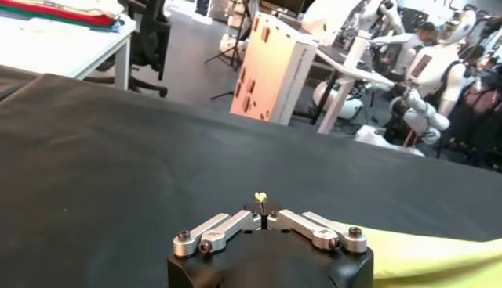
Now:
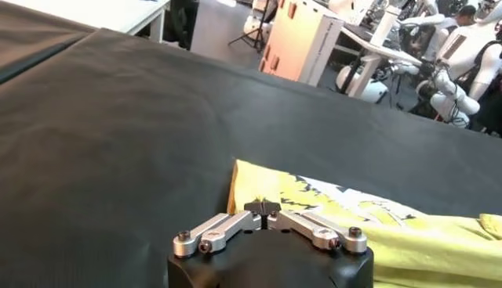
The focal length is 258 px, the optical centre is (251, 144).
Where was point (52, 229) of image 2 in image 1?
out of view
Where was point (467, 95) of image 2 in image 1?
[437, 111]
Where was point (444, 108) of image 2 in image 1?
[416, 124]
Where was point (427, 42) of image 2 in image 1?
[396, 57]
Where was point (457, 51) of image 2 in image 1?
[425, 70]
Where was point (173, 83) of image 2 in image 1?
[126, 143]
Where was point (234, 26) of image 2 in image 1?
[209, 44]
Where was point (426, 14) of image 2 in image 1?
[393, 33]
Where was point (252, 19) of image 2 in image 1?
[228, 38]
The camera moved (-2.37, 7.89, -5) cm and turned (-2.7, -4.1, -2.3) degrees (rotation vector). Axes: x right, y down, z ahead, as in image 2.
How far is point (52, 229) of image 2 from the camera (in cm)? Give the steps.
In image 1: out of view, so can't triangulate
Depth by eye ≈ 20.6 cm
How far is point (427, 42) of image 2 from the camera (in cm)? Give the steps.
In image 1: (396, 57)
Lens distortion: small
Without the rotation = (396, 57) rotated by (2.7, 4.1, 2.3) degrees = (428, 46)
Disparity in y = 46 − 42 = 4 px, too small to triangulate
Depth by eye ≈ 409.0 cm
